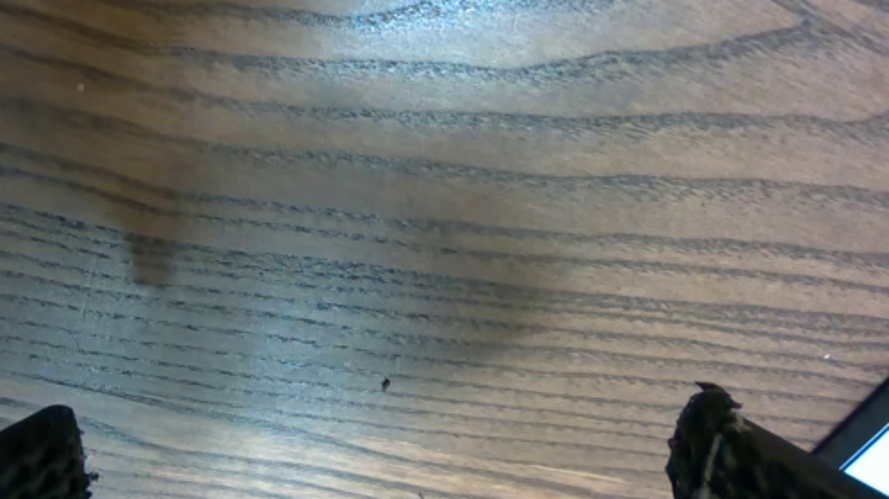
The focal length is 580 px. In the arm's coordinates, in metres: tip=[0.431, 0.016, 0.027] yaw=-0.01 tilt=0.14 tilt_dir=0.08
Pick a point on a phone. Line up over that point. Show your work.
Phone: at (879, 446)
Spot straight below the gripper: (337, 323)
Offset right in the picture ≈ 0.152 m
Offset up in the picture ≈ -0.049 m
Picture right, in the arm's axes = (cos(yaw), sin(yaw)) = (cos(-0.01), sin(-0.01)) = (1.000, -0.010)
Picture up, in the arm's axes = (-sin(yaw), cos(yaw)) = (0.010, 1.000)
Move = offset right · picture right + offset up · picture up = 0.152 · (1.000, -0.010) + (-0.049) · (0.010, 1.000) = (0.152, -0.051) m
Target = tip + move = (0.431, 0.016) + (0.152, -0.051) = (0.583, -0.035) m
Distance to move = √(0.152² + (-0.051)²) = 0.160 m
Lined up before the move (within 0.02 m)? 0.160 ≥ 0.02, so no
